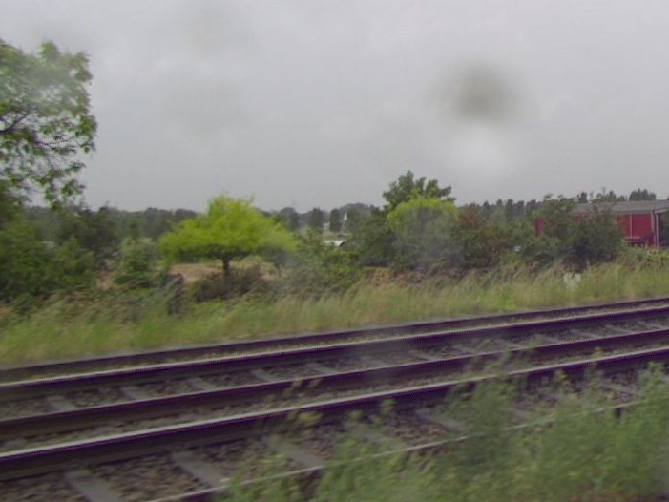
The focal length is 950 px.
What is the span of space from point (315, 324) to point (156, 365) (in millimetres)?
3209

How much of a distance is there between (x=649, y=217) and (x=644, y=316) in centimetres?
5717

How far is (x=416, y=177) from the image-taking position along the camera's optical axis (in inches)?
1655

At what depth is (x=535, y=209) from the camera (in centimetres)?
4372

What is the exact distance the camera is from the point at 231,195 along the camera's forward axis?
2452 cm

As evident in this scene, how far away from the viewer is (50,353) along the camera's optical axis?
11.4 m

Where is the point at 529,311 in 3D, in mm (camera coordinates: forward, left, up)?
(13703, -2860, -865)

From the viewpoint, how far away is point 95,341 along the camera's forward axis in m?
11.8

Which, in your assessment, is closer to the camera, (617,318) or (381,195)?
(617,318)

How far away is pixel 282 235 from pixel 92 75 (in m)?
6.56

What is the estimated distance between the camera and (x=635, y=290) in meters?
15.8

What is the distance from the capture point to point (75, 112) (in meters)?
26.2

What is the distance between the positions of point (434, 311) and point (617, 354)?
426 cm

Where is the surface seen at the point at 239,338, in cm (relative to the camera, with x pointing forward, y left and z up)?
(1264, 113, -106)

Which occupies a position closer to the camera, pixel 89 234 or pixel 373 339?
pixel 373 339

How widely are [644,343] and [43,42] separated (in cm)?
1813

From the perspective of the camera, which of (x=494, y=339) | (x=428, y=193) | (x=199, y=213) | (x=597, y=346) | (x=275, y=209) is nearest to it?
(x=597, y=346)

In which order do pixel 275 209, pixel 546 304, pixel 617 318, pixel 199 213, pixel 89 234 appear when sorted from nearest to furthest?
pixel 617 318 → pixel 546 304 → pixel 199 213 → pixel 89 234 → pixel 275 209

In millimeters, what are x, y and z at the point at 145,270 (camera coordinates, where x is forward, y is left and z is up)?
(29491, 5325, -513)

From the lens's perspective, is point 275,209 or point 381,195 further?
point 381,195

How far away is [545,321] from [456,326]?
4.02 feet

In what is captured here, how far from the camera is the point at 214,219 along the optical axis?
940 inches

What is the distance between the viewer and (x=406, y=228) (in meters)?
39.5
